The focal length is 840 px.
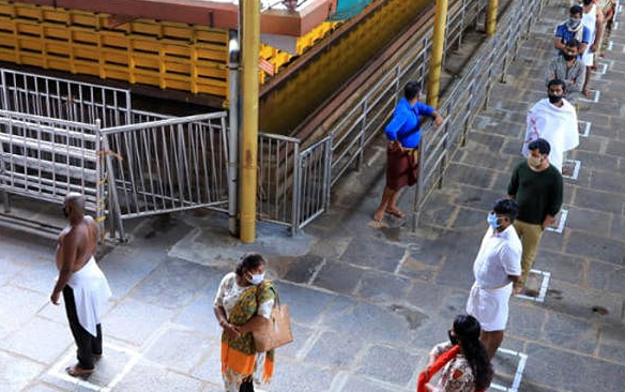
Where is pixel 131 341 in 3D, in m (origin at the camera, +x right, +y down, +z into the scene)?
(-1.47, 1.18, 6.75)

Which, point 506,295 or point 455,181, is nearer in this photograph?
point 506,295

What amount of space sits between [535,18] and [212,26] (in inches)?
362

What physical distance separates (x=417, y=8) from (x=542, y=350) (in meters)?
10.2

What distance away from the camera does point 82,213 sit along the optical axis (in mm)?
5841

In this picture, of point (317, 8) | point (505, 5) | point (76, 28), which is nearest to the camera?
point (317, 8)

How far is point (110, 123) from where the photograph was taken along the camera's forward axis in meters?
10.4

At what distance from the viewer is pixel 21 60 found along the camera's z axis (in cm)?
1087

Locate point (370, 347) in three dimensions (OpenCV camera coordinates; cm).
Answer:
(47, 122, 686)

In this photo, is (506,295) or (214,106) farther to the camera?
(214,106)

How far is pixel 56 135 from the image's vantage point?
30.6ft

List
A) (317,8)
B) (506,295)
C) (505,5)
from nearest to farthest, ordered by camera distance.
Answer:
(506,295), (317,8), (505,5)

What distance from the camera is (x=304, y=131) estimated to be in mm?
10267

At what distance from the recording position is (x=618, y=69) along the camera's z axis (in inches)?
543

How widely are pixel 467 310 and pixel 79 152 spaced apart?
382 centimetres

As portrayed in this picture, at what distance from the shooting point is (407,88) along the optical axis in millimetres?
8281

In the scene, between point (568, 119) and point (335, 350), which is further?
point (568, 119)

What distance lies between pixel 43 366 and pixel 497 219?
11.7 ft

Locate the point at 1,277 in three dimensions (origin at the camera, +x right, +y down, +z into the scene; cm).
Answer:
(-284, 75, 752)

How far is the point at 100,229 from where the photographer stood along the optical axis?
758 cm

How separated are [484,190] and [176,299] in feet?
13.0

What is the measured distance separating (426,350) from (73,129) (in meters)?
4.43

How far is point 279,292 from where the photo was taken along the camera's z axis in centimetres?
757
